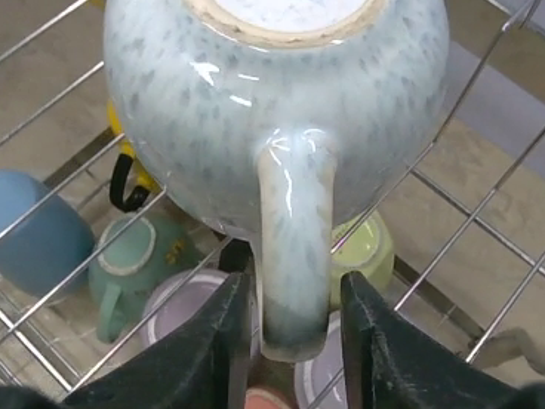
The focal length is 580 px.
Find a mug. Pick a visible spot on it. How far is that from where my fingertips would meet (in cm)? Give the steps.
Where the fingertips would meet: at (295, 283), depth ≈ 15.0 cm
Mug: at (279, 65), depth ≈ 12.5 cm
Ahead = object depth - fingertip depth = 12.5 - 15.0 = -2.5 cm
Right of the fingertips ≈ -0.3 cm
Down from the fingertips ≈ -4.9 cm
Straight-line distance = sqrt(ahead^2 + right^2 + down^2) = sqrt((-2.5)^2 + (-0.3)^2 + (-4.9)^2) = 5.5 cm
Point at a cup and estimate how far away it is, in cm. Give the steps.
Position in the image: (153, 249)
Edge pixels: (99, 305), (181, 226)
Apparent size = sqrt((181 - 99)^2 + (305 - 226)^2) = 114 px
Physical size ≈ 8.6 cm
Depth = focal length * physical size / apparent size = 580 * 8.6 / 114 = 43.8 cm
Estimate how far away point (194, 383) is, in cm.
8.0
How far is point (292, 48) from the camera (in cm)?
12.5
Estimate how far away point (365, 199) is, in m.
0.149
